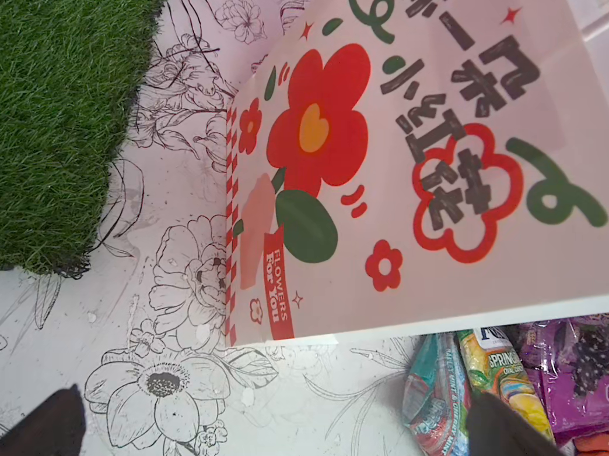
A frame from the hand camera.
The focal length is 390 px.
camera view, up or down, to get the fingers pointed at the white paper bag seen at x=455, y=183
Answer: up
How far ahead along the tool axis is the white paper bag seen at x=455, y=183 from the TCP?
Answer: 0.08m
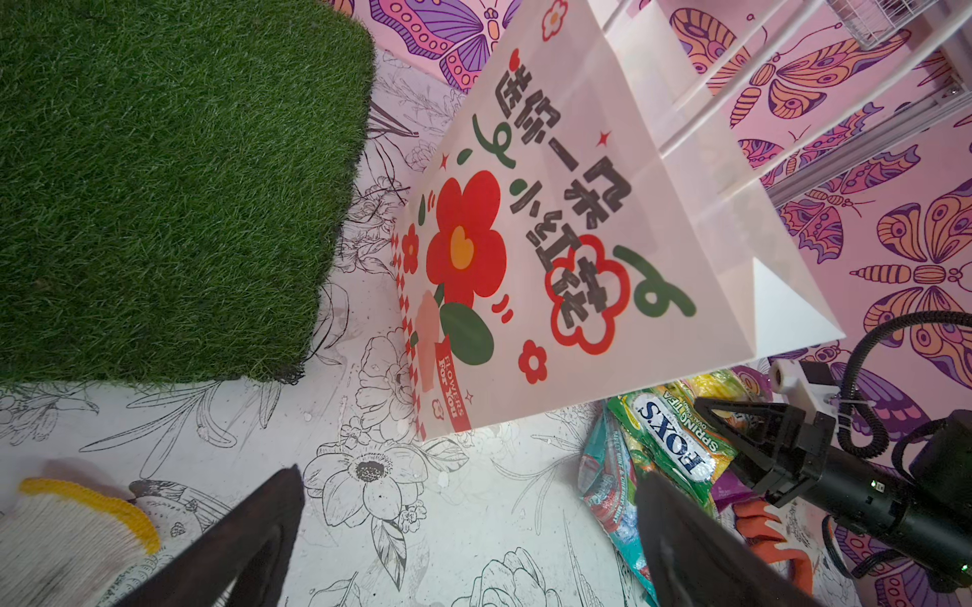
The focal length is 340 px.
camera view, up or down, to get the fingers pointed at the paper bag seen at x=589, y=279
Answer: up
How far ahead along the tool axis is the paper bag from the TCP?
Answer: 0.08m
